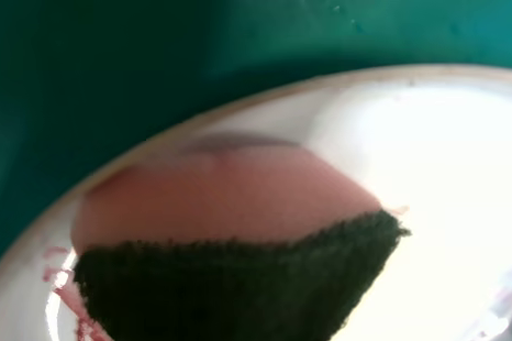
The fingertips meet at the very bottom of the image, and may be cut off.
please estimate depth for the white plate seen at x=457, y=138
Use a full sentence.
The camera sees the white plate at a depth of 84mm.

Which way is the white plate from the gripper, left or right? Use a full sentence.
To bring the tool in line with the white plate, nudge it right.

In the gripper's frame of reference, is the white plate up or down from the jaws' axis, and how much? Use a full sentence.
In end-effector coordinates, the vertical delta from the gripper's pointing axis to the white plate is 48mm up.

